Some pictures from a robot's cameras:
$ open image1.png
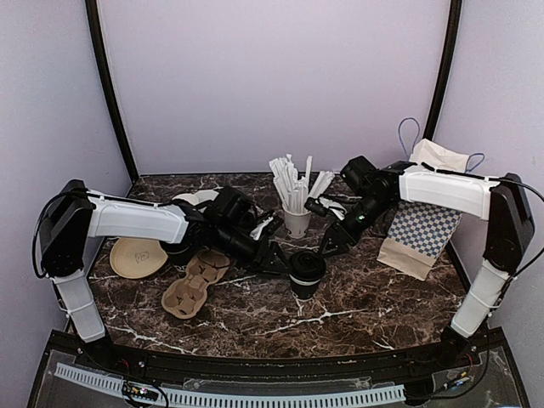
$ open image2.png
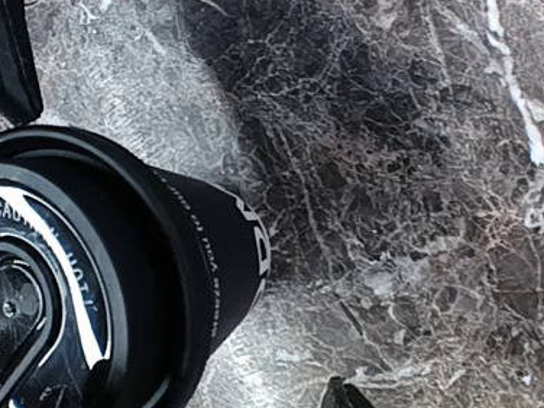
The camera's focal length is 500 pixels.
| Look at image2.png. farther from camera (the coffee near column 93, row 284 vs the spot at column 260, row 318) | the spot at column 260, row 318 |
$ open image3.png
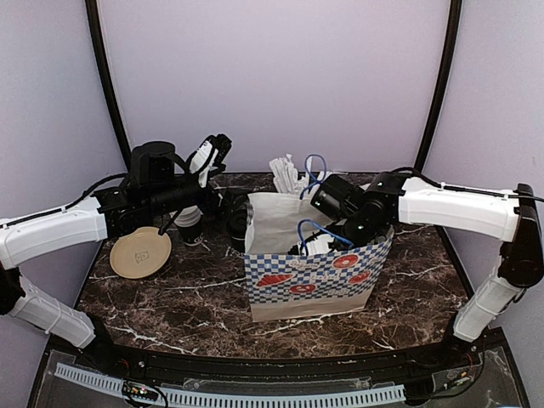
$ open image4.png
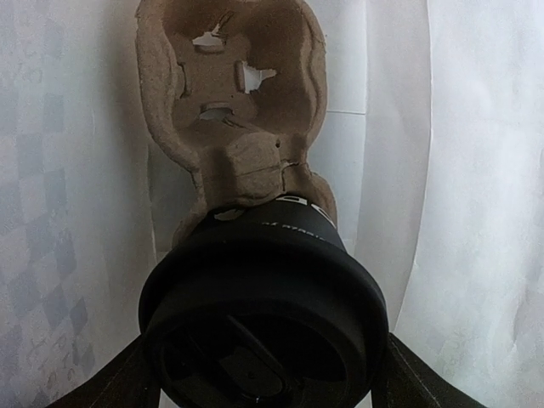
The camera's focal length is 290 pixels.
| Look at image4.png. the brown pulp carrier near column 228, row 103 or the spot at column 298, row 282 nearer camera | the spot at column 298, row 282 |
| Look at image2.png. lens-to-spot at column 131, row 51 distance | 9.1 in |
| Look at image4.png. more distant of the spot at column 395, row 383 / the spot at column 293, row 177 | the spot at column 293, row 177 |
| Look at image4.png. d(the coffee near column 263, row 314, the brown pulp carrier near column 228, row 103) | 5.0 in |
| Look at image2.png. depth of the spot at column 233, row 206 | 7.2 in |
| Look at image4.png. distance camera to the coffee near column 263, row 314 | 2.6 in |
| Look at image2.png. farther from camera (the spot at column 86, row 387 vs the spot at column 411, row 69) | the spot at column 411, row 69 |
